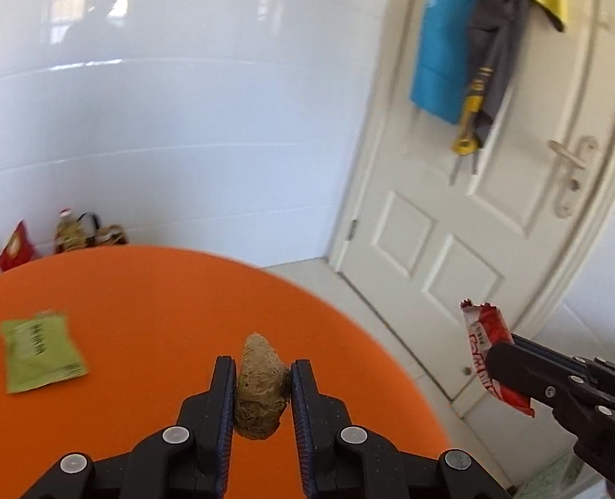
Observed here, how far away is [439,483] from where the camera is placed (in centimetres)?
5.6

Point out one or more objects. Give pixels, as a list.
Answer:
- white door (509,205)
- round orange table (149,316)
- wrapper (493,326)
- green packet (38,352)

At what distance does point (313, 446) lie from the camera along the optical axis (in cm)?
6.7

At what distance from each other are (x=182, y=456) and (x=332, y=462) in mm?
32

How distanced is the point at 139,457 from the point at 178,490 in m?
0.01

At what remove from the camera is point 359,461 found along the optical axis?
62 millimetres

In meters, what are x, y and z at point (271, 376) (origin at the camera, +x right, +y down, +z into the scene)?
(-0.011, 0.040, 0.102)

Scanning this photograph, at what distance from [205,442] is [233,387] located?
0.03 m

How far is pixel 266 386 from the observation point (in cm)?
9.8

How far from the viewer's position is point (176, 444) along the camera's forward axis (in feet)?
0.20

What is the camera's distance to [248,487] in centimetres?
19.5

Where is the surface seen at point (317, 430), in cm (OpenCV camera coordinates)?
(0.3, 4.2, 7.1)

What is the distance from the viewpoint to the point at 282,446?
0.23m

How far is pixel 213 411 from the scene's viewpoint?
0.07m
